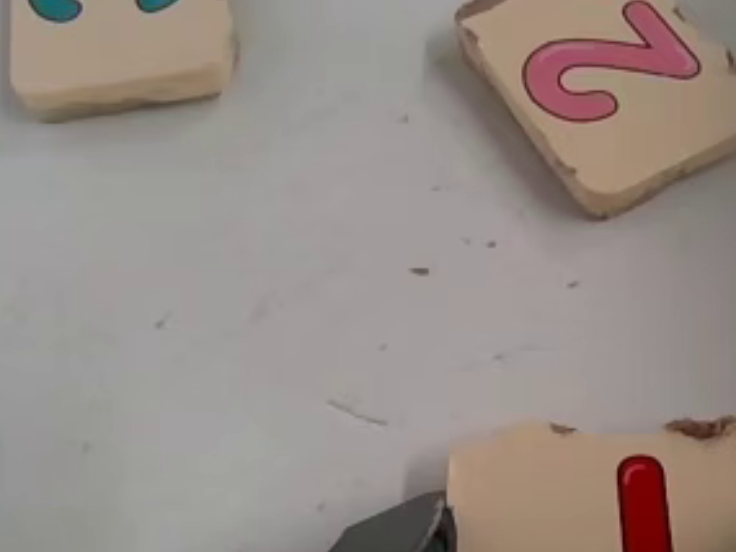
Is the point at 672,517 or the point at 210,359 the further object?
the point at 210,359

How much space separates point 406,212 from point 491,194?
1.0 centimetres

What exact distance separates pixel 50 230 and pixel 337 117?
3.6 centimetres

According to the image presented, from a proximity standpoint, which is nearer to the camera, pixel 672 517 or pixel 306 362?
pixel 672 517

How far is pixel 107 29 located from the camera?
137 millimetres

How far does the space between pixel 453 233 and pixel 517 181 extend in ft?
0.035

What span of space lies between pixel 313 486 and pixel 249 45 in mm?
62

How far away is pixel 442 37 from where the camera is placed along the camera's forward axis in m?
0.136

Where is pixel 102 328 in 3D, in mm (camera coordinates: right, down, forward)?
(-29, 6, 118)

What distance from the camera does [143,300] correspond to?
0.393 ft

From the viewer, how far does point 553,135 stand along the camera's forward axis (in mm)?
122

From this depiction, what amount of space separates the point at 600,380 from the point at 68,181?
67mm

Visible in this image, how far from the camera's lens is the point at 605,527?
0.300ft

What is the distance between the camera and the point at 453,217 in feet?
0.398

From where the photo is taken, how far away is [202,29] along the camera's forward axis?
0.135 m

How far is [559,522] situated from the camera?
93mm

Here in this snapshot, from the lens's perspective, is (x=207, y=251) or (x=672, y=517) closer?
(x=672, y=517)

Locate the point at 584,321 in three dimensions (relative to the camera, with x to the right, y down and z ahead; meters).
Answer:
(0.024, 0.005, 0.112)

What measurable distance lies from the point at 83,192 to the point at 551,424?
6.2 cm

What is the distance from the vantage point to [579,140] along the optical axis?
121 mm

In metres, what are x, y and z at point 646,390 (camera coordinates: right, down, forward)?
(0.030, 0.012, 0.107)
